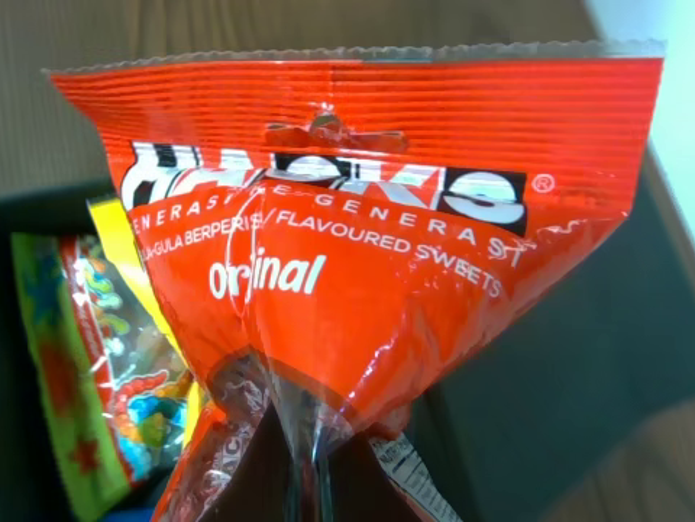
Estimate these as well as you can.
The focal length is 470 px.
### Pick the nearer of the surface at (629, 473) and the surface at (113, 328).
the surface at (113, 328)

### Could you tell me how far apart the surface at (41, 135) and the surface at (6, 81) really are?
about 42 millimetres

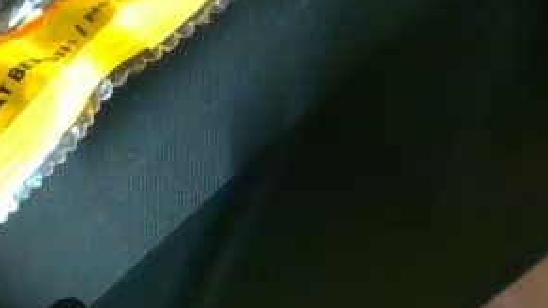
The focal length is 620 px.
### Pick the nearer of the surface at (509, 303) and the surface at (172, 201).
the surface at (172, 201)

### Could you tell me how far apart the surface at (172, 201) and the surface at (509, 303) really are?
about 93 millimetres

